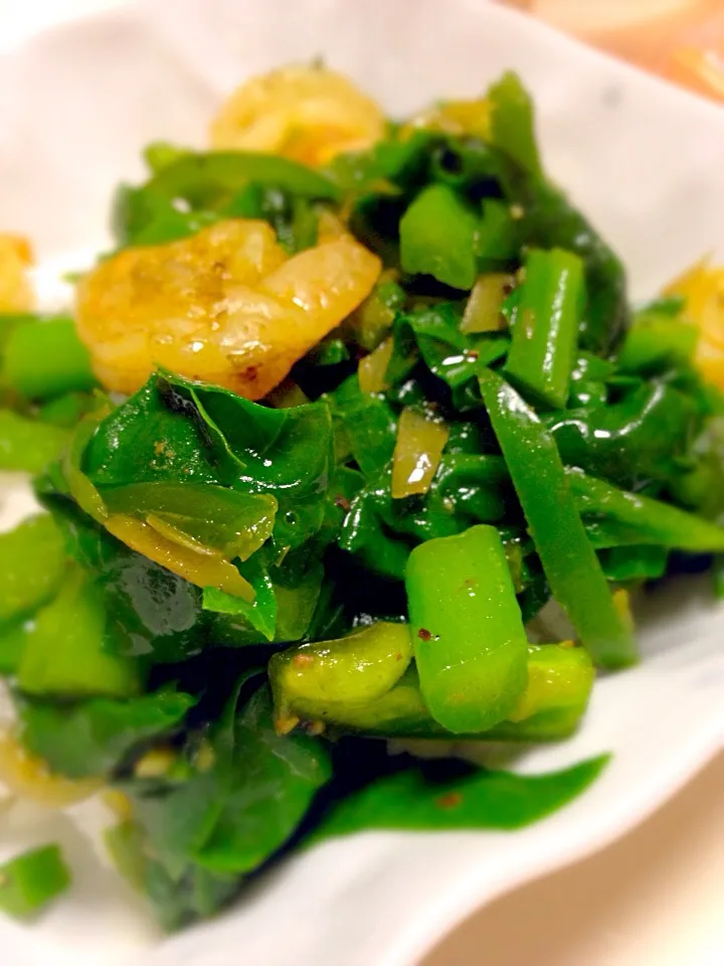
* **the golden-brown shrimp at pixel x=219, y=307 depth from viewpoint:** 18 centimetres
* **depth of the thick vegetable stalk piece at pixel x=399, y=694:** 17 centimetres
* **point x=267, y=700 to the golden-brown shrimp at pixel x=219, y=307 dist:** 5 centimetres
* **est. distance point x=562, y=271 to the thick vegetable stalk piece at pixel x=399, y=694:** 7 centimetres
